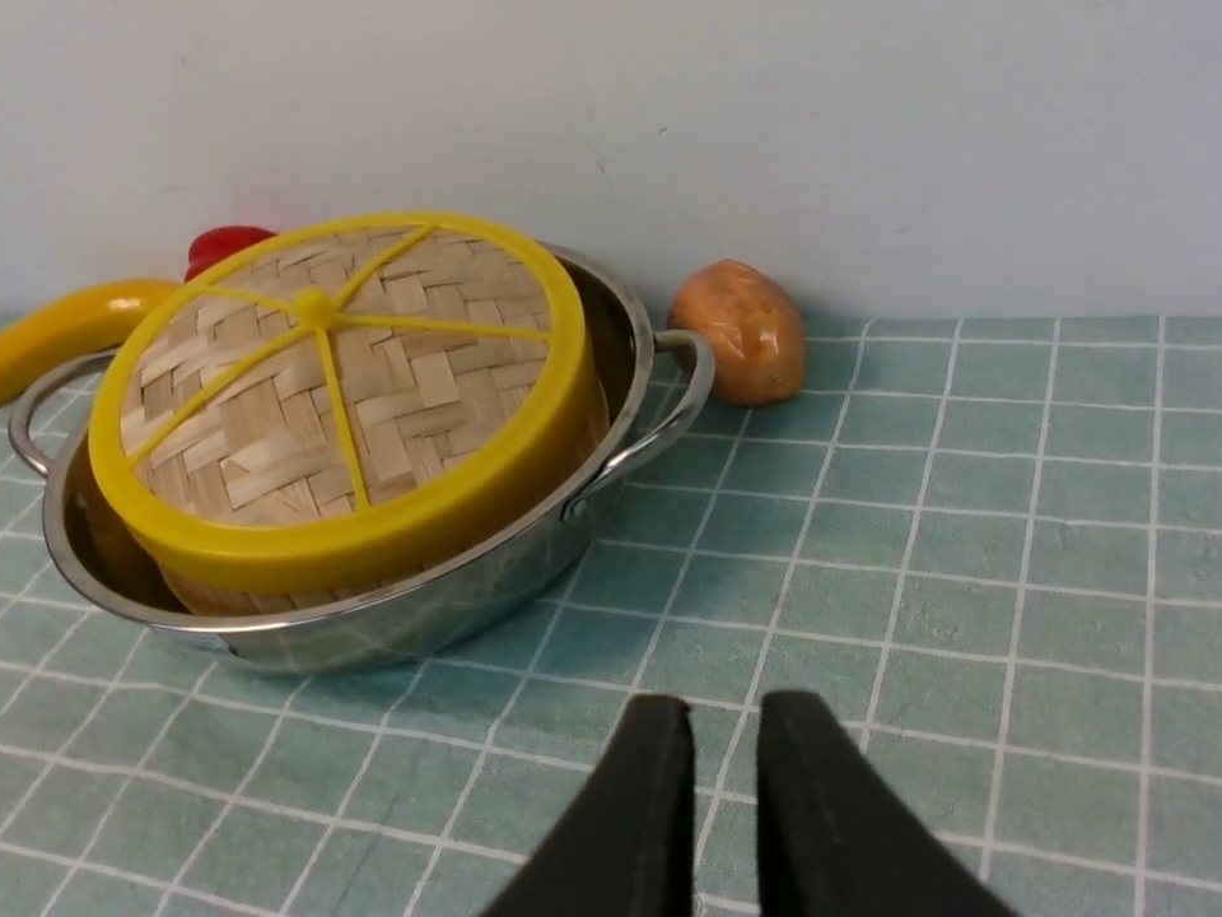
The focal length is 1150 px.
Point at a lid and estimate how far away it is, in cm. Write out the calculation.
Location: (331, 390)
Edge pixels: (123, 520), (559, 263)
Apparent size = √((559 − 123)² + (520 − 263)²) = 506 px
True size ≈ 18.1 cm
Distance from the camera = focal length × true size ÷ apparent size = 1150 × 18.1 ÷ 506 = 41.1 cm
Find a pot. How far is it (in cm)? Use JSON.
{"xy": [365, 632], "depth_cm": 38.4}
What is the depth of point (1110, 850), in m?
0.324
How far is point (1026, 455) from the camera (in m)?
0.435
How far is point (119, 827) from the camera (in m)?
0.402
